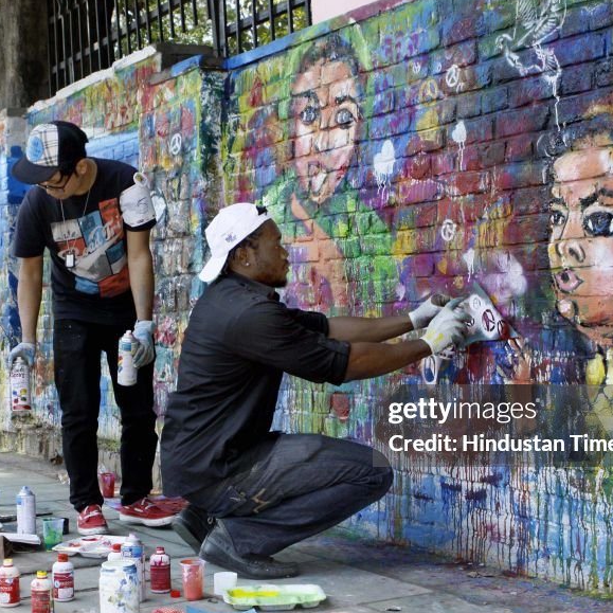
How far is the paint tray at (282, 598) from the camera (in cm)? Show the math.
Opposite edges: (223, 597), (327, 597)
True span ~ 39.6 cm
Span in pixels = 327 - 223 = 104 px
Focal length ~ 1070 px
Distance = focal length * true span / span in pixels = 1070 * 39.6 / 104 = 407.4 cm
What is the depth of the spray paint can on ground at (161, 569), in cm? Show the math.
Opposite edges: (159, 546), (160, 593)
True span ~ 19.0 cm
Span in pixels = sqrt((160 - 159)**2 + (593 - 546)**2) = 47 px
Distance = focal length * true span / span in pixels = 1070 * 19.0 / 47 = 432.6 cm
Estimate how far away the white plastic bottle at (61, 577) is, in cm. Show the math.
Opposite edges: (61, 552), (63, 602)
True span ~ 19.3 cm
Span in pixels = sqrt((63 - 61)**2 + (602 - 552)**2) = 50 px
Distance = focal length * true span / span in pixels = 1070 * 19.3 / 50 = 413.0 cm
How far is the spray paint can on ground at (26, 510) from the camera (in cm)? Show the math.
Opposite edges: (25, 486), (26, 534)
True span ~ 24.0 cm
Span in pixels = sqrt((26 - 25)**2 + (534 - 486)**2) = 48 px
Distance = focal length * true span / span in pixels = 1070 * 24.0 / 48 = 535.0 cm
